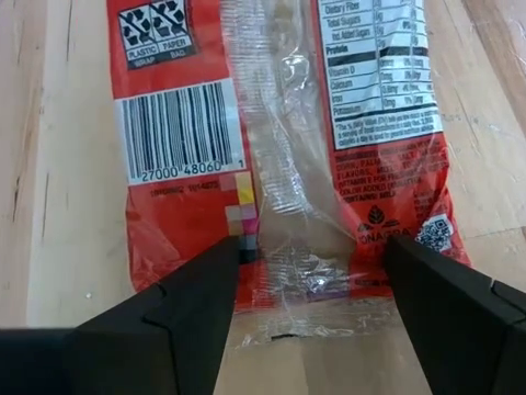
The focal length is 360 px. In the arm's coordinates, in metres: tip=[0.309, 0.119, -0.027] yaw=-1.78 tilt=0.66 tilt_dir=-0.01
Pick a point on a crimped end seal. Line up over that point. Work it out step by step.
Crimped end seal: pixel (307, 279)
Going straight down, the gripper lands at: (324, 255)
Error right in the picture: about -0.003 m
Error up in the picture: about -0.008 m
Picture right, in the arm's axes = (cos(yaw), sin(yaw)) = (cos(-1.78), sin(-1.78)) = (-0.208, -0.978)
Picture up, in the arm's axes = (-sin(yaw), cos(yaw)) = (0.978, -0.208)
Move = error right * picture right + error up * picture up = -0.003 * (-0.208, -0.978) + (-0.008) * (0.978, -0.208) = (-0.007, 0.005) m
New position = tip + move = (0.309, 0.119) + (-0.007, 0.005) = (0.302, 0.124) m
Distance to move = sqrt((-0.007)^2 + 0.005^2) = 0.009 m
Lined up already (within 0.02 m)? 0.009 < 0.02, so yes
